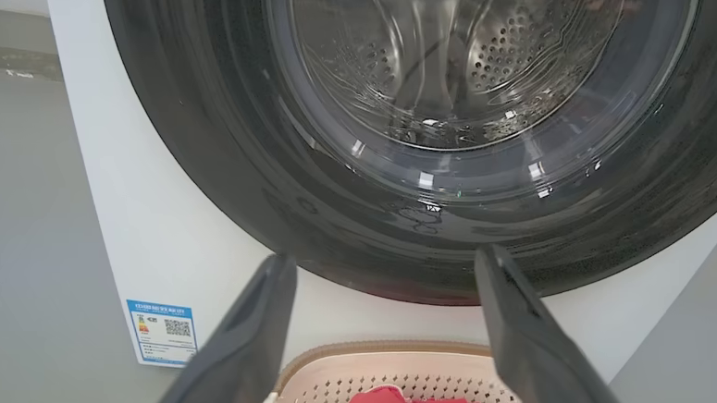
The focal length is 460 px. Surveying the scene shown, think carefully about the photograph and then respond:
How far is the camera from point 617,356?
52.0 cm

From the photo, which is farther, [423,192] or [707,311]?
[707,311]

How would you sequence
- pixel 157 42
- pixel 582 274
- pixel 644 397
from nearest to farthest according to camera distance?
pixel 157 42 < pixel 582 274 < pixel 644 397

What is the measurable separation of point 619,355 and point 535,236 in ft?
0.878

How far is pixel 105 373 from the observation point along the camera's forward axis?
1.786ft

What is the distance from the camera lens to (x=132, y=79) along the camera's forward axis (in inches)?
11.98

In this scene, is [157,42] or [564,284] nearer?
[157,42]

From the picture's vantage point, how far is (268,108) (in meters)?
0.337

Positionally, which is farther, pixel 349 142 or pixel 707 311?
pixel 707 311

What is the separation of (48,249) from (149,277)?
0.304m

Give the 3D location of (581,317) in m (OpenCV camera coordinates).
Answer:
(0.242, 0.127, 0.479)

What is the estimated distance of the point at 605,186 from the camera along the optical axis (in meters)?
0.347

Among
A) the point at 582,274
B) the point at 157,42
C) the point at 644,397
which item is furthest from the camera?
the point at 644,397

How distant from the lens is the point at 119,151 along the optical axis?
366mm

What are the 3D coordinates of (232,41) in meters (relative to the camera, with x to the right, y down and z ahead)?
(-0.084, -0.108, 0.307)

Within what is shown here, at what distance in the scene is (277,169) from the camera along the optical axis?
0.350m

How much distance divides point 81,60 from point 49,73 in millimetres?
824

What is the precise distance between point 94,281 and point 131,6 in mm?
469

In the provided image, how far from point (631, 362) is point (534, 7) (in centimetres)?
57.4

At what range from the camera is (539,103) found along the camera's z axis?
36.2cm

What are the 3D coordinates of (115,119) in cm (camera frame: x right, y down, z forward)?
(-17.9, -6.1, 34.7)

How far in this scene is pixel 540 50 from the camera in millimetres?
337

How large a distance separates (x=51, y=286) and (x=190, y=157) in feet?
1.372
